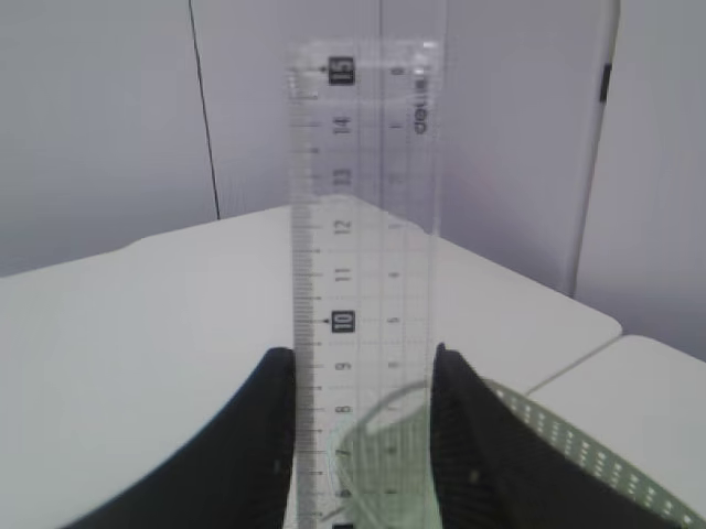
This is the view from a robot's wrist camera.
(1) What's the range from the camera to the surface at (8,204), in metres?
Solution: Looks like 0.858 metres.
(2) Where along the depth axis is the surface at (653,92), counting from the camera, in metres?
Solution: It's 0.611 metres away.
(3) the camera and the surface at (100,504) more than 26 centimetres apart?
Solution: Yes.
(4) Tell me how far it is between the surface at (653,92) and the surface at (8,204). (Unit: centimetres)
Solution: The distance is about 91.5 centimetres.
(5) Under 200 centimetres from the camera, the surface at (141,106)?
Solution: Yes.
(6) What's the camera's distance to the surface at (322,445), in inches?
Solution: The depth is 4.7 inches.
